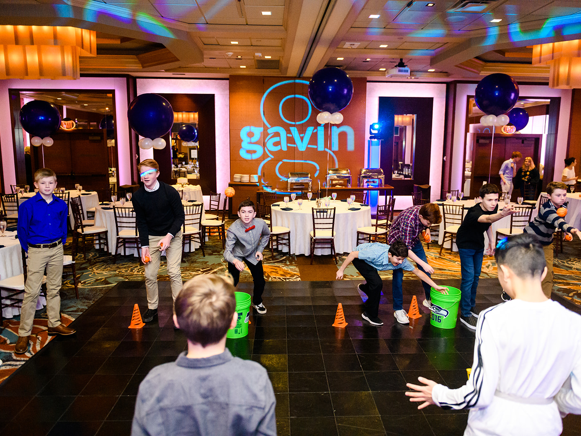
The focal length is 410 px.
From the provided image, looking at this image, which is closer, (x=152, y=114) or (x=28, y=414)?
(x=28, y=414)

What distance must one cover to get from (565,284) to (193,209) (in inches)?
240

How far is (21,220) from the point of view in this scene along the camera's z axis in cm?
373

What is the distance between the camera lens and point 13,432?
2.68 meters

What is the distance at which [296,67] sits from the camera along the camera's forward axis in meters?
10.2

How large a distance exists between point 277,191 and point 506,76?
6.26 meters

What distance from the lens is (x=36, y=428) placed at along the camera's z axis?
8.93 feet

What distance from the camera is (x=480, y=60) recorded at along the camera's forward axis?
10.0 meters

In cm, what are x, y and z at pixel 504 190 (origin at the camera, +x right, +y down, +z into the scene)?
(523, -68, 1003)

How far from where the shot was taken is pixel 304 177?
11.4 metres

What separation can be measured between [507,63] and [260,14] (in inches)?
276

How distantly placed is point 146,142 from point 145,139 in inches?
2.8

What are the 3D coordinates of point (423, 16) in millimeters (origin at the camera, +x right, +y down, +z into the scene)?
(2140, -3245, 6619)

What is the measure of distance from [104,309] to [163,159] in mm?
8803

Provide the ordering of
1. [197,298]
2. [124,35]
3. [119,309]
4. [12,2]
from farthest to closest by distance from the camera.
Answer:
[124,35], [12,2], [119,309], [197,298]

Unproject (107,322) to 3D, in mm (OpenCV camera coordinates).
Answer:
(-1948, 1106, 4426)

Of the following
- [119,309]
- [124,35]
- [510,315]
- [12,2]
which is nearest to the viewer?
[510,315]

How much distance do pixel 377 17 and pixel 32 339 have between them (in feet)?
21.1

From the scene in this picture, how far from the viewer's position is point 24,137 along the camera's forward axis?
498 inches

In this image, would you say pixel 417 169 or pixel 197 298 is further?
pixel 417 169

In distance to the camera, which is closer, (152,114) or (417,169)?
(152,114)

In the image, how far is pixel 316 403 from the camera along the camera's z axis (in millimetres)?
2976

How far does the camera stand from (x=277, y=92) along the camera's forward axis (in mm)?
11641
